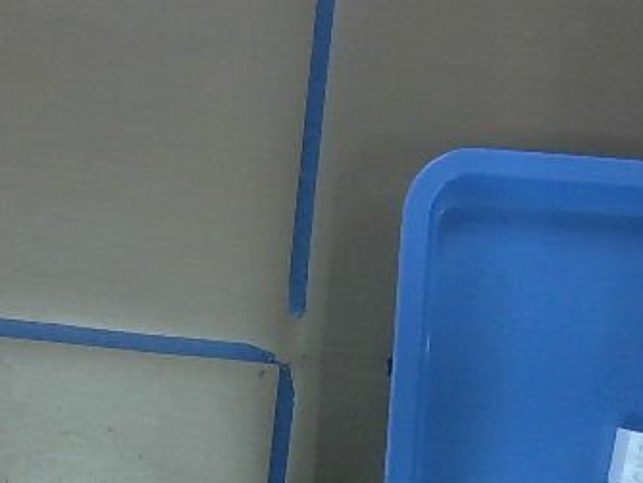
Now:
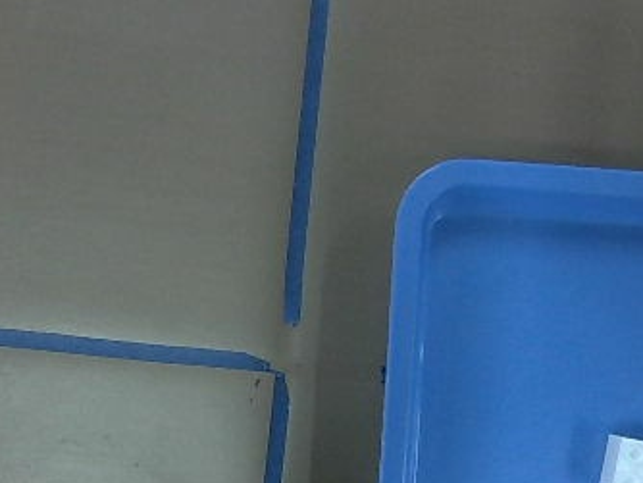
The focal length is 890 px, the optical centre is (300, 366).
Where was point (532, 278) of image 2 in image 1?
[540, 269]
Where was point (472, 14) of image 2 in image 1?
[481, 1]
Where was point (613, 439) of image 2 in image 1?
[621, 433]
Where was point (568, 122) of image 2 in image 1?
[578, 111]
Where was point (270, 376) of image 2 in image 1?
[275, 367]
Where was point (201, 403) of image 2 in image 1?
[205, 394]
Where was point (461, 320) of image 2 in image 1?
[468, 312]
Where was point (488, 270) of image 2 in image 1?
[495, 261]
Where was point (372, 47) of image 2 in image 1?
[379, 34]
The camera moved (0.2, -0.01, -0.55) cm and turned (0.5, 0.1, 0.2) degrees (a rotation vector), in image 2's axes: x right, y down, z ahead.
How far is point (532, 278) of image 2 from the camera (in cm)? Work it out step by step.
Match in image 1: (540, 269)
Lens distortion: small
With the camera's turn undone = (540, 269) rotated by (-0.5, -0.1, -0.2) degrees = (538, 276)
Disparity in x = 538 - 532 = 6 px, too small to triangulate
Depth ~ 51.4 cm
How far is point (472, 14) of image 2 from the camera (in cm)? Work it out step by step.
Match in image 1: (481, 1)
Lens distortion: small
With the camera's turn undone = (481, 1) rotated by (-0.5, -0.1, -0.2) degrees = (477, 10)
Disparity in x = 477 - 472 = 5 px, too small to triangulate
Depth ~ 50.8 cm
